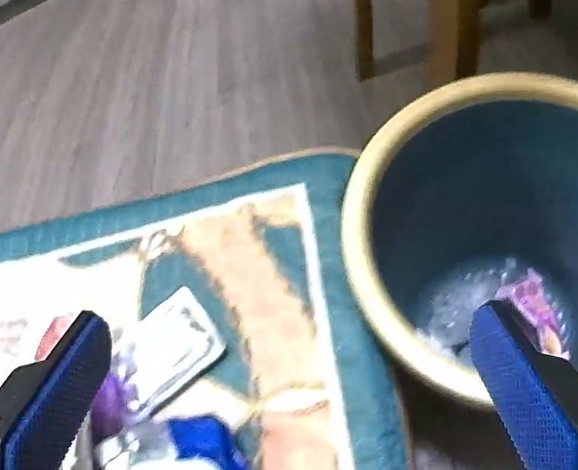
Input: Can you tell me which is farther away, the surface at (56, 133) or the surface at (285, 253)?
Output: The surface at (56, 133) is further.
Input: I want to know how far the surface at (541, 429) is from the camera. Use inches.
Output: Looks like 3.0 inches.
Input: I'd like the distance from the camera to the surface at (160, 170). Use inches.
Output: Looks like 30.8 inches.
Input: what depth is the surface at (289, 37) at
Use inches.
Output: The surface at (289, 37) sits about 35.2 inches away.
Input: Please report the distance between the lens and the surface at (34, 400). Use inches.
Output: Roughly 3.1 inches.
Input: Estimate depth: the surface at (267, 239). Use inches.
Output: Looks like 14.2 inches.
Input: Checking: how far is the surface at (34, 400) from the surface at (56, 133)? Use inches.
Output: Straight line: 39.3 inches.
